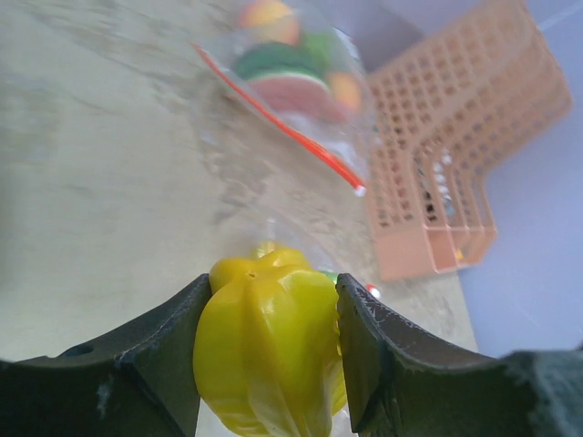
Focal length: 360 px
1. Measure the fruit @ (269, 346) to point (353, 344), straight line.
2.6 centimeters.
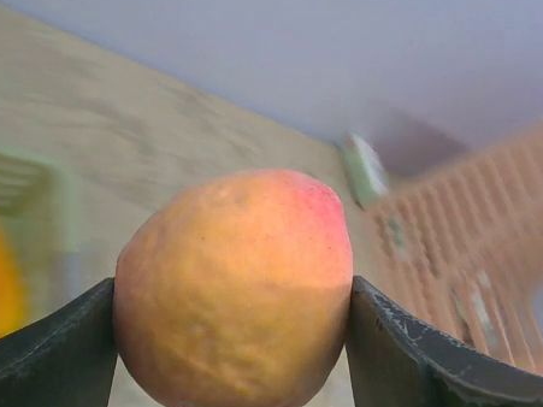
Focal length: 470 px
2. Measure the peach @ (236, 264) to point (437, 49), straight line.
58.1 centimeters.
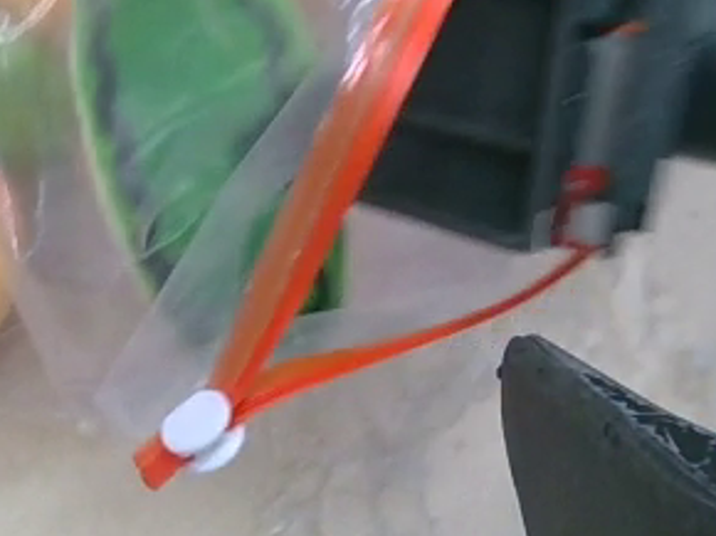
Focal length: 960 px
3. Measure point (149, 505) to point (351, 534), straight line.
7.6 centimeters.
